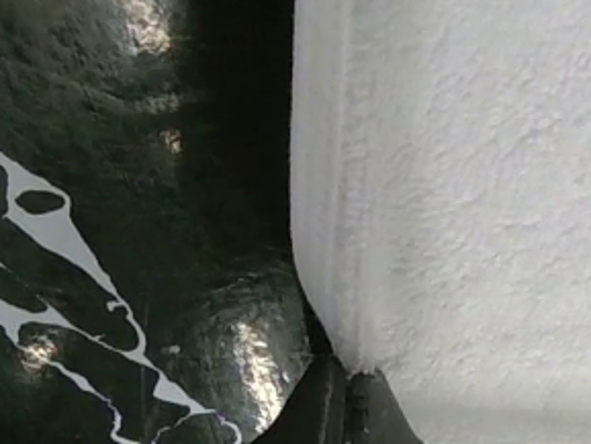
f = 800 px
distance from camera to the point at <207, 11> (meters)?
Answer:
0.113
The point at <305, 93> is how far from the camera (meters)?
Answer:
0.119
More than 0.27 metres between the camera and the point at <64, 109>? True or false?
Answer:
false
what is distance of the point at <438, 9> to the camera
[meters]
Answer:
0.112
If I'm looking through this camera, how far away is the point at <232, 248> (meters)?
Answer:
0.137
